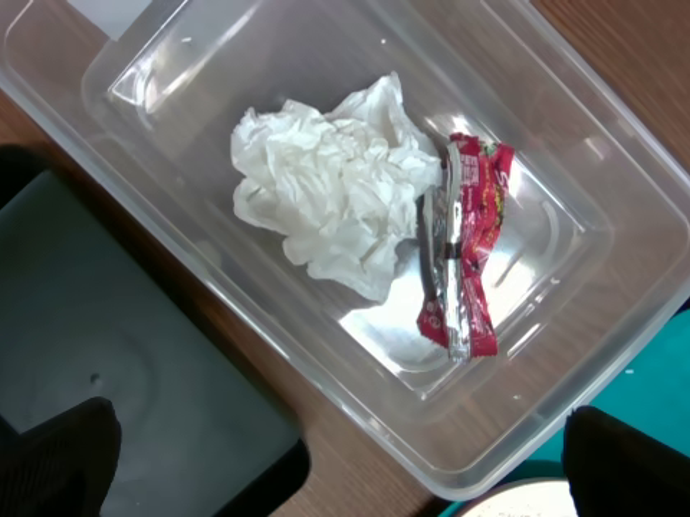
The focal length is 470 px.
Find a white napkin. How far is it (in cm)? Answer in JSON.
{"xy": [339, 167], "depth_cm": 26.4}
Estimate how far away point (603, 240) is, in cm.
31.0
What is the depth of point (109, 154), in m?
0.28
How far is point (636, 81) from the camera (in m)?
0.31
